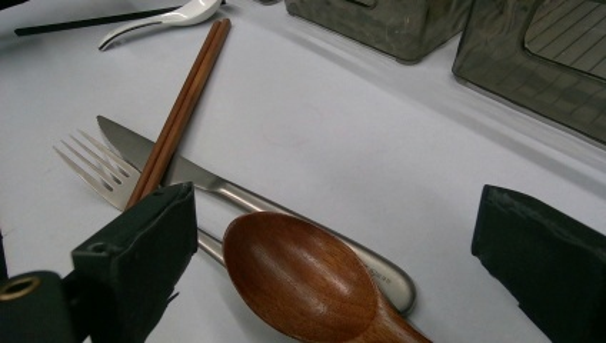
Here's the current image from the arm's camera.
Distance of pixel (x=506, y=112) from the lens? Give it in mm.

178 mm

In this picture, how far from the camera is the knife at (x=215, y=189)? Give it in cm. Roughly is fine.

17 cm

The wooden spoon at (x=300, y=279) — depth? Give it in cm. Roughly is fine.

12 cm

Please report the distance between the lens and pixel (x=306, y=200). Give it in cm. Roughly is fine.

16 cm

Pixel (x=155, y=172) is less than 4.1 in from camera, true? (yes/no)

no

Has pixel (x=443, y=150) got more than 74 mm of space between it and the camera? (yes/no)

yes

